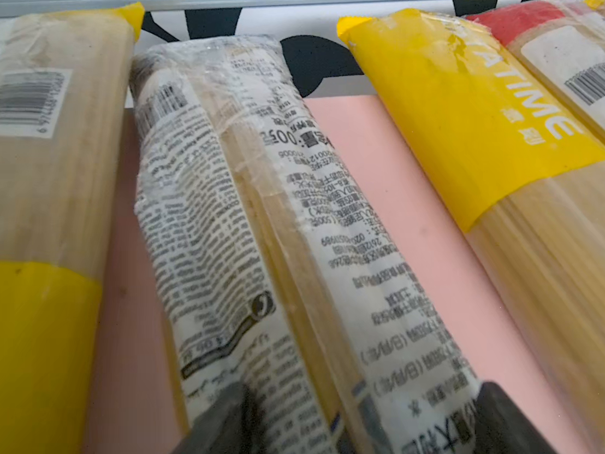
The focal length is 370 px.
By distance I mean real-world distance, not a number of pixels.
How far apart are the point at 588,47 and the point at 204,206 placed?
8.46 inches

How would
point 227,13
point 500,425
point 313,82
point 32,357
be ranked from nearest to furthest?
point 500,425 < point 32,357 < point 227,13 < point 313,82

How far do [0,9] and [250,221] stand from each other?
33.4 cm

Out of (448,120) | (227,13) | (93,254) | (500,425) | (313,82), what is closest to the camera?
(500,425)

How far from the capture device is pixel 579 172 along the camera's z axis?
127 millimetres

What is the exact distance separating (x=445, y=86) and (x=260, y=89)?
0.09 meters

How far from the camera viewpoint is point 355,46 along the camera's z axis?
21.1 cm

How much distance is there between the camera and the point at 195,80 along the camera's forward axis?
0.517 feet

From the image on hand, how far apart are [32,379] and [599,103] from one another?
0.24 m

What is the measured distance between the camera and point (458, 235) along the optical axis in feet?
0.50

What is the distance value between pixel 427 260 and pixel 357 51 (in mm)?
129

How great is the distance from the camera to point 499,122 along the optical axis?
0.14 meters

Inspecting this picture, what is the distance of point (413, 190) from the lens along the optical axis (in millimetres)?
166

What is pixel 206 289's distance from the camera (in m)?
0.11

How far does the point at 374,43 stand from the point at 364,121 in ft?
0.15

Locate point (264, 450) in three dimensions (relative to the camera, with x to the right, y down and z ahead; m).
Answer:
(-0.008, 0.047, 0.089)

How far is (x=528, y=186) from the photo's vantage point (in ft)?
0.42

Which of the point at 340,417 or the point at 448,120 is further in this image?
the point at 448,120

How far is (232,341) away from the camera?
0.10 metres

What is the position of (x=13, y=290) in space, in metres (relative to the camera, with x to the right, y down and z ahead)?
(-0.077, 0.015, 0.116)

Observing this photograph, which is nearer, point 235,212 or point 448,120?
point 235,212

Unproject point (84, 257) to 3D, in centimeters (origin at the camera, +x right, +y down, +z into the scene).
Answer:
(-6.7, 0.8, 12.9)

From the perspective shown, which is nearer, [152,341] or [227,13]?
[152,341]
